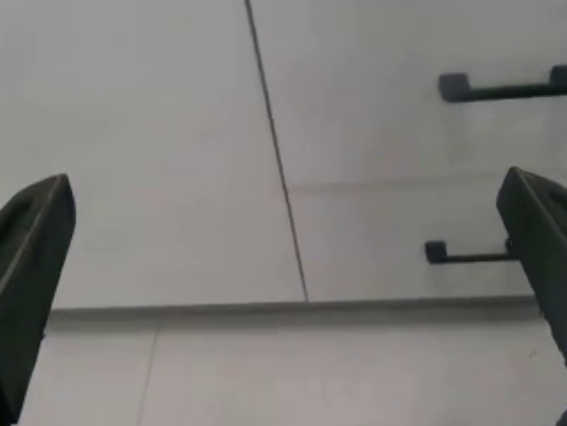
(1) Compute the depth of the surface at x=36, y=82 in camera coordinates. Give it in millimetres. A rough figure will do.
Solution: 441 millimeters
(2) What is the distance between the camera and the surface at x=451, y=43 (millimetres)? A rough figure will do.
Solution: 416 millimeters
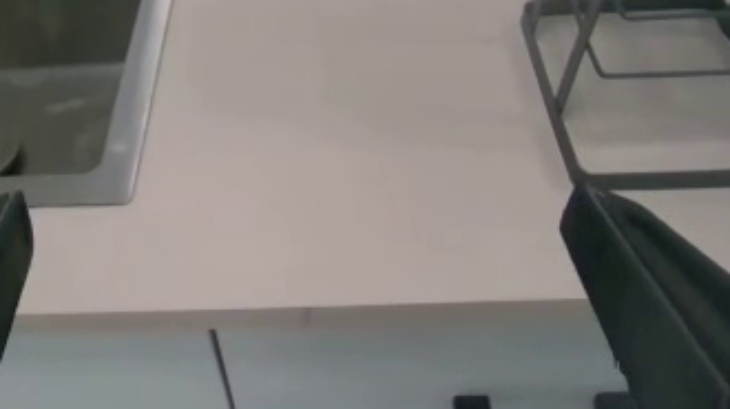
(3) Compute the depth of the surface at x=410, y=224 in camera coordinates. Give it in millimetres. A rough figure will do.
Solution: 315 millimeters
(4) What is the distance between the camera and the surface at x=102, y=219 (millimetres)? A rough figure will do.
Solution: 309 millimeters
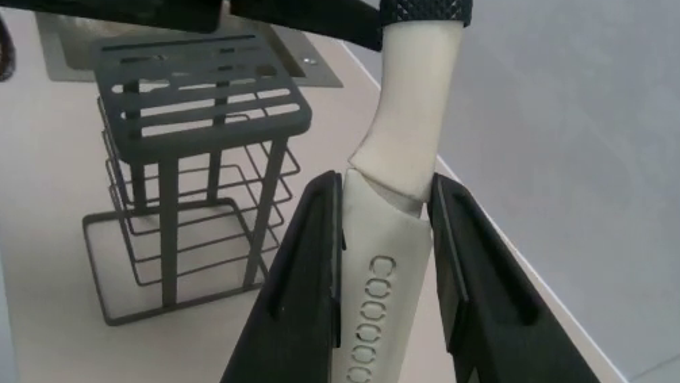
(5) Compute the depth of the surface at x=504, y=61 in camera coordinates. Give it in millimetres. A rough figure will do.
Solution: 552 millimeters
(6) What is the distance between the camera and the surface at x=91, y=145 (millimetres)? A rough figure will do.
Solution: 477 millimeters
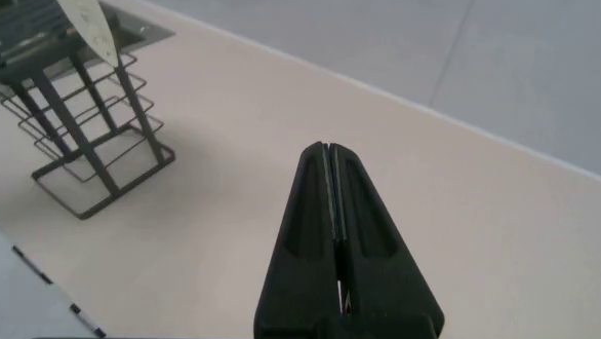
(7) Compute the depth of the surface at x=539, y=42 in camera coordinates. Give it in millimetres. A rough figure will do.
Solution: 431 millimeters
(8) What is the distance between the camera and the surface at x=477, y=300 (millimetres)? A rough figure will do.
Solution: 342 millimeters
